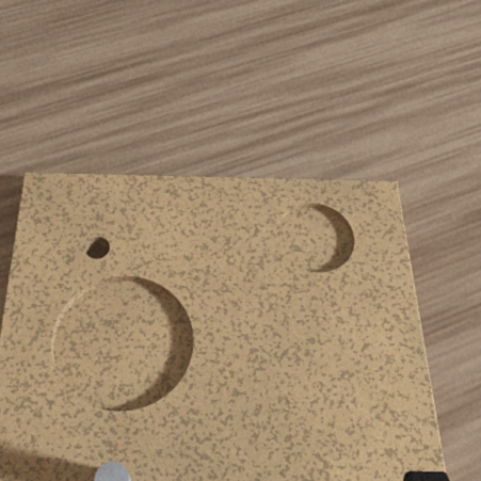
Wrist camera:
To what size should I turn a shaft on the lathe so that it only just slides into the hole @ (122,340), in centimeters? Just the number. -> 5
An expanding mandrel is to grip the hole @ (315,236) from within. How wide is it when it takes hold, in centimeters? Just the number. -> 3
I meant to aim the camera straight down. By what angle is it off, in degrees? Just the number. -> 29
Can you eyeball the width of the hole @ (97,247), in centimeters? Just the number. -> 1
